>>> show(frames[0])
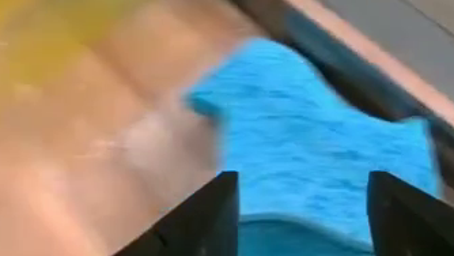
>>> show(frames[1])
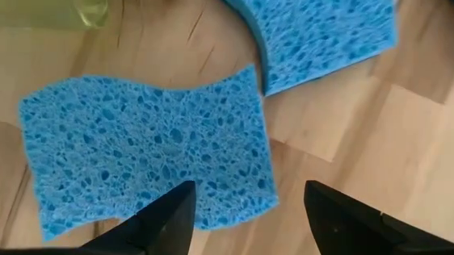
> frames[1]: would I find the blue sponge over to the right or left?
Left
